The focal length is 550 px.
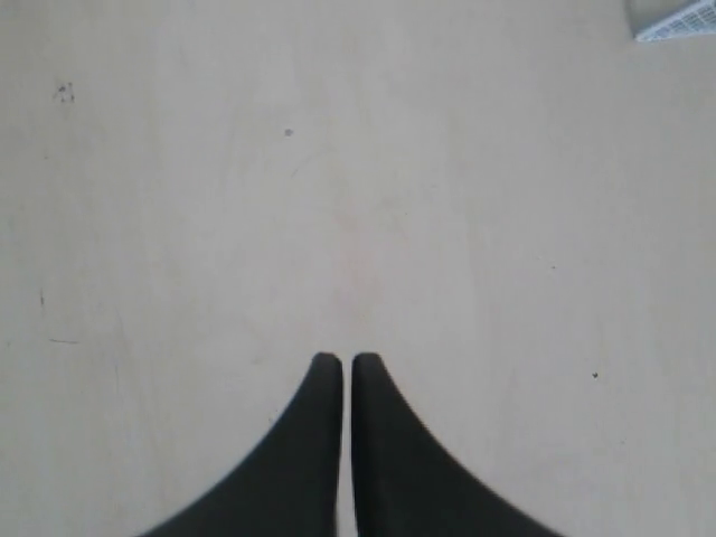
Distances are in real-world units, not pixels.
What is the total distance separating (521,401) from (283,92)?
25.7 centimetres

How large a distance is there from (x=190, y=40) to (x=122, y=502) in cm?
26.8

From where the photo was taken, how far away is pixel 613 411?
39.2cm

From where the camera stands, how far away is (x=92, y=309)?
0.312 metres

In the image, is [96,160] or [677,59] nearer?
[96,160]

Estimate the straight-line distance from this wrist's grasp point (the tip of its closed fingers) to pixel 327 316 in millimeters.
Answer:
225

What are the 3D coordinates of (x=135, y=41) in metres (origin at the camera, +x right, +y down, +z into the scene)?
(-0.128, -0.118, 0.324)

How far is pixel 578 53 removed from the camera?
0.399 metres

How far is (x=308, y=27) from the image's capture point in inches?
13.76

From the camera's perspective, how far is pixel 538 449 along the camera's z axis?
37.6 centimetres

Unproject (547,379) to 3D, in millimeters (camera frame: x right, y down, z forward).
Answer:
(132, 92, 381)

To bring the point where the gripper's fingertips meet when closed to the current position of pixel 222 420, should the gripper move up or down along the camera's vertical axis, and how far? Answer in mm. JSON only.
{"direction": "down", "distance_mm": 71}

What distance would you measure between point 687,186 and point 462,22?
21.0 centimetres

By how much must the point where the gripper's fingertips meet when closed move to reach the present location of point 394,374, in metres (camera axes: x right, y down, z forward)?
(0.025, 0.051, 0.233)

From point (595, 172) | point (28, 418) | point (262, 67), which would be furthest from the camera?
point (595, 172)

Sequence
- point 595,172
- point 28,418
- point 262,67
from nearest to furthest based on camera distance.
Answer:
1. point 28,418
2. point 262,67
3. point 595,172

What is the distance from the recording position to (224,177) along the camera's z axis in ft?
1.092

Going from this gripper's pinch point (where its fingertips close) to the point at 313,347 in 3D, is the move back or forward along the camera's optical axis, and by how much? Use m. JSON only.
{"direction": "forward", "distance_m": 0.221}

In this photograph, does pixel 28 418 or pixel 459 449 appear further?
pixel 459 449

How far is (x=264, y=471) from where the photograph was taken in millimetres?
73

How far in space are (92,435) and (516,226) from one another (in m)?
0.291

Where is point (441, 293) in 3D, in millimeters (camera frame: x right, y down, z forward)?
(57, 32, 364)

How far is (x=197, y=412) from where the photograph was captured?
32.3 centimetres

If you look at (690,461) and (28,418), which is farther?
(690,461)

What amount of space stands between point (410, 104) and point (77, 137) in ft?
0.662

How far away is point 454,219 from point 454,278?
0.128ft

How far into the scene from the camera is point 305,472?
7.2 cm
